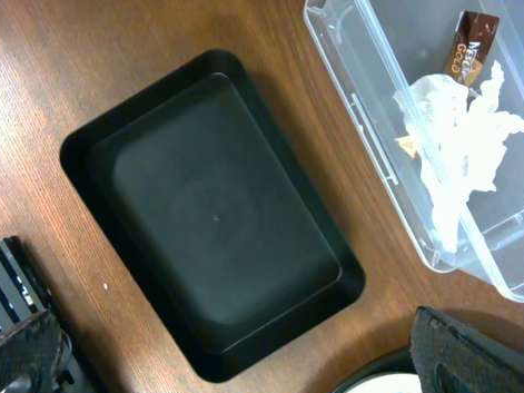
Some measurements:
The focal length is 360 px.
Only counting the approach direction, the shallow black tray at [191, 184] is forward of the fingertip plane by 10.4 inches.
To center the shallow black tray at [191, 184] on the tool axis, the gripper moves 1.9 inches left and 2.9 inches down.
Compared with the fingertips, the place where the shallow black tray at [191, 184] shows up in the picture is higher.
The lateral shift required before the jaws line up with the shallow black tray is 1.9 inches left.
